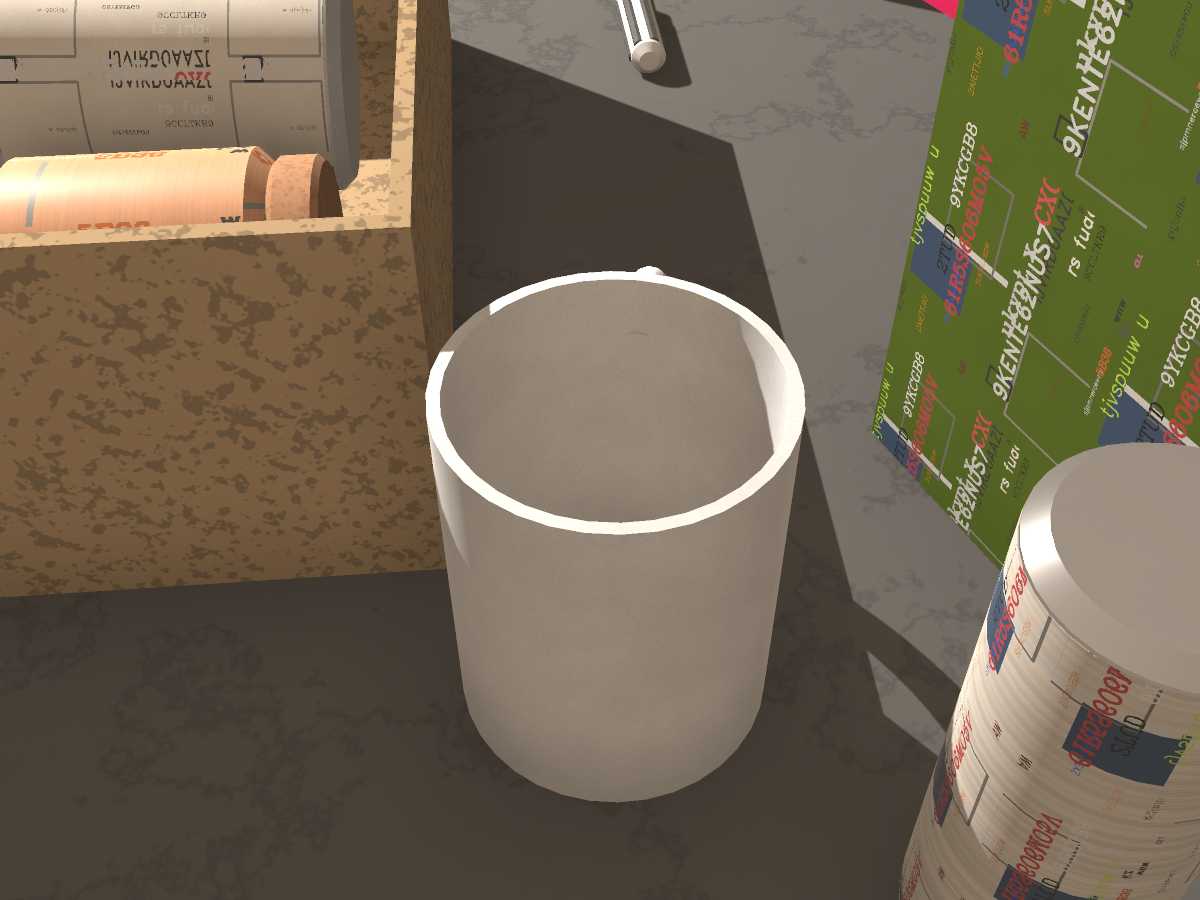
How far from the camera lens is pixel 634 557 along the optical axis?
0.861 feet

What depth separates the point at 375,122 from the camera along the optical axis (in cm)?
53.8

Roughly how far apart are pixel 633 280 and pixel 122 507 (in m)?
0.151

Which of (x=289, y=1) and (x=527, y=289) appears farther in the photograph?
(x=289, y=1)

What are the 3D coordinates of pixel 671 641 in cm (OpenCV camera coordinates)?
(1.5, 4.1, 28.5)

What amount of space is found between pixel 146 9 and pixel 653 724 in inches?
10.36

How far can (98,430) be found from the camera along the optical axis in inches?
13.10

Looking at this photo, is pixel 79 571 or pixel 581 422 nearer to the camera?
pixel 581 422

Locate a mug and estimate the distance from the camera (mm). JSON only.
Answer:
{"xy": [612, 607], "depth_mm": 274}

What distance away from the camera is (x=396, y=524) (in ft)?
1.204

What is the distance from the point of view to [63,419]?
32.9 cm

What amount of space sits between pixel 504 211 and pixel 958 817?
308mm

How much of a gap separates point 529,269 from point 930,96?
19.8 cm

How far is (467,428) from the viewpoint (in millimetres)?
314

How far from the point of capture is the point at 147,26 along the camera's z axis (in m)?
0.401

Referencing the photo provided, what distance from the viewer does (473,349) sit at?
0.993 feet

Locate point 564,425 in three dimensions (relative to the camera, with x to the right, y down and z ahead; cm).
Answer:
(-0.9, -0.6, 34.3)

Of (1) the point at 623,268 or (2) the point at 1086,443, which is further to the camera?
(1) the point at 623,268
